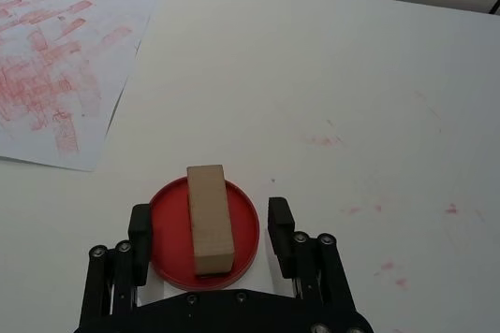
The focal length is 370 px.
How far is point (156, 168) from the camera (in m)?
0.235
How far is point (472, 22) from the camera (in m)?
0.322
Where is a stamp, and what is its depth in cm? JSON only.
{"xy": [209, 204], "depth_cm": 17.1}
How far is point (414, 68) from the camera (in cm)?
29.2
